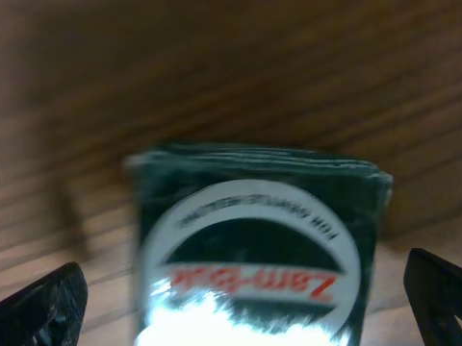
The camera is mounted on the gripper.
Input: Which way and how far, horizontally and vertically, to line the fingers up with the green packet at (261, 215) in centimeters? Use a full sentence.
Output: Aiming the tool tip at the green packet at (261, 215) without moving forward requires 0.6 cm to the right and 2.6 cm up.
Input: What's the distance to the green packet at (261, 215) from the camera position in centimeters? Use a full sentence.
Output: The camera is separated from the green packet at (261, 215) by 8.2 cm.
